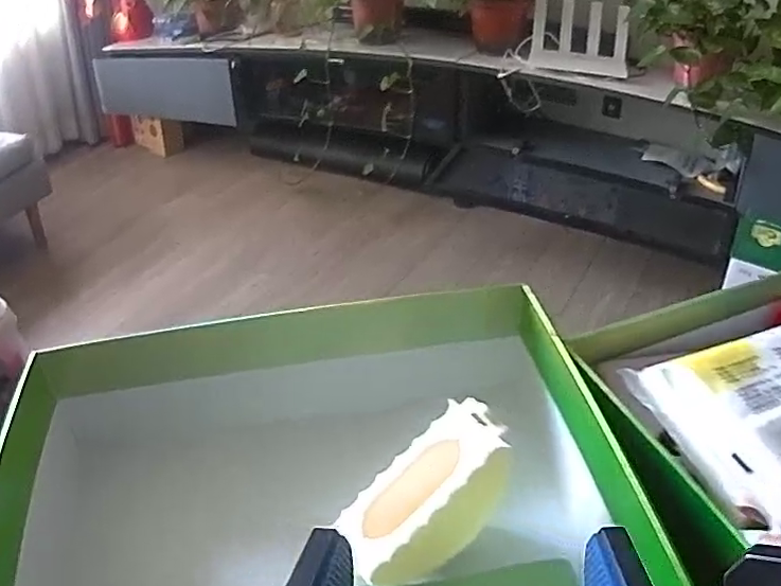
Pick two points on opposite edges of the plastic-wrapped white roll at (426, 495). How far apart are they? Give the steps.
Actual size ≈ 4.6 cm
Endpoints: (392, 462), (472, 540)
Size in pixels = sqrt((472 - 392)^2 + (540 - 462)^2) = 112 px
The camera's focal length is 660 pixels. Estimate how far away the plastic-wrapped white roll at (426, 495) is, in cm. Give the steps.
Distance = focal length * actual size / size in pixels = 660 * 4.6 / 112 = 27.1 cm
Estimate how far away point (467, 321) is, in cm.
33.8
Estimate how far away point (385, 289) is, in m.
1.342
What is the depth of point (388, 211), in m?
1.576
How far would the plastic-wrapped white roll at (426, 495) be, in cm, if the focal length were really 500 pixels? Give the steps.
Distance = focal length * actual size / size in pixels = 500 * 4.6 / 112 = 20.5 cm
